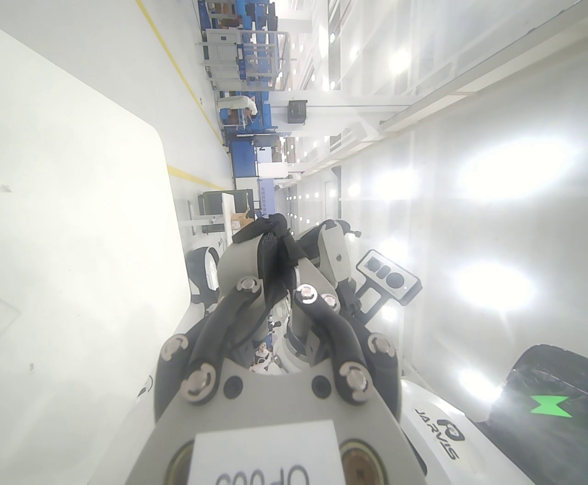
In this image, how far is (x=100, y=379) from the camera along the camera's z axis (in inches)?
13.20

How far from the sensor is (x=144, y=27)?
2044 millimetres

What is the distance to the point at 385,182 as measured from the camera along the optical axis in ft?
17.360

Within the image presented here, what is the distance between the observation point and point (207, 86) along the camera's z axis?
4494 mm

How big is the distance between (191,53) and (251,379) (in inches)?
197.94

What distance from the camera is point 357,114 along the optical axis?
5.348 meters

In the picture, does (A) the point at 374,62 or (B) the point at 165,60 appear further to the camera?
(A) the point at 374,62

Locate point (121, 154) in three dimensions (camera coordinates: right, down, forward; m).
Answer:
(-0.352, -0.191, 0.449)

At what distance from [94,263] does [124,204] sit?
15.1 cm

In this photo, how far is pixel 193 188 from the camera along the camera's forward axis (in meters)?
2.993

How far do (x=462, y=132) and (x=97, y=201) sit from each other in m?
5.308

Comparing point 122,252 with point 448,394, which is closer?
point 122,252

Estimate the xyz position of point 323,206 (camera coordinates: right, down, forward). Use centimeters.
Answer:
(146.7, -124.6, 733.6)

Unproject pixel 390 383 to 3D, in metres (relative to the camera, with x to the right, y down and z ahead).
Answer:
(0.034, 0.045, 0.065)

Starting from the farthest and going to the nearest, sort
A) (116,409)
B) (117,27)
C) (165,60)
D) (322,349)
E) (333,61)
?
(333,61) > (165,60) > (117,27) > (116,409) > (322,349)

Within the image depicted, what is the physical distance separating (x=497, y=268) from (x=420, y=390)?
4.419m

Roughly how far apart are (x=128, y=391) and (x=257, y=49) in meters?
5.914

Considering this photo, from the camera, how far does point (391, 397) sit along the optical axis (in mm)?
62

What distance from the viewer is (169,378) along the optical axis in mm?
66

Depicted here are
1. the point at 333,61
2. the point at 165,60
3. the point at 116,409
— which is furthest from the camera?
the point at 333,61

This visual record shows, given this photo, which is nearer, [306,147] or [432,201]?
[432,201]

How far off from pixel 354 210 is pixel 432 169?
7.733 feet

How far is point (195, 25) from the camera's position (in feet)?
12.941
